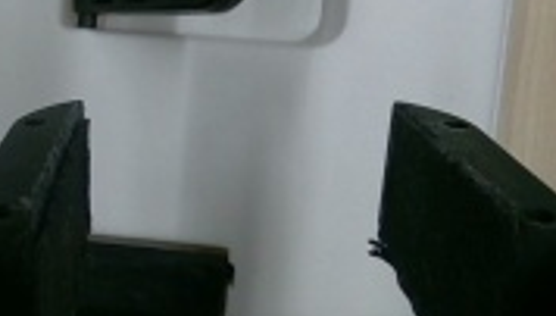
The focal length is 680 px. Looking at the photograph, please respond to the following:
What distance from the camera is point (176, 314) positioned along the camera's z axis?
14.9 centimetres

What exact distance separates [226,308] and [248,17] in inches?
2.50

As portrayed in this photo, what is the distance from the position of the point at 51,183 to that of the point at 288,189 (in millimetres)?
73

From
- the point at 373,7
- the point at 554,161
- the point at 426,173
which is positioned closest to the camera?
the point at 426,173

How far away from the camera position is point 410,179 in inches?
3.93

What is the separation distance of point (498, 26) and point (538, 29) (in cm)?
16.0

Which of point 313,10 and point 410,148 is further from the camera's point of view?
point 313,10

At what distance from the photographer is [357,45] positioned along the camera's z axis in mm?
145

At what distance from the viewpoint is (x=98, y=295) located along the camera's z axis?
147mm

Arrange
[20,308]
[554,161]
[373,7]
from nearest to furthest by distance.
[20,308] → [373,7] → [554,161]

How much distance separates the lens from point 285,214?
14.9cm

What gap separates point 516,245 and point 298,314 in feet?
0.27

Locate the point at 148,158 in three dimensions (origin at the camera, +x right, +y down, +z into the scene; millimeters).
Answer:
(-28, 0, 145)

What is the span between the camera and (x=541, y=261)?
7.7 cm

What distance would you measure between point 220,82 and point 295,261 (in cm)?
4.2

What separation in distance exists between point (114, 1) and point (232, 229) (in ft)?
0.18

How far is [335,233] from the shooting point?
15.0 centimetres

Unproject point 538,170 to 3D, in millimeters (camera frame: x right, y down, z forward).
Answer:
(107, 4, 303)

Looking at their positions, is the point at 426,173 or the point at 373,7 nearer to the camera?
the point at 426,173

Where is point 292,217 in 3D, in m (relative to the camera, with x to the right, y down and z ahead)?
(0.002, 0.013, 0.149)

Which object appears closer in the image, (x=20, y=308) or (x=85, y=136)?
(x=20, y=308)

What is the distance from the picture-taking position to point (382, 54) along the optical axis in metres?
0.15

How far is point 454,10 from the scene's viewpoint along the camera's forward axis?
146 millimetres
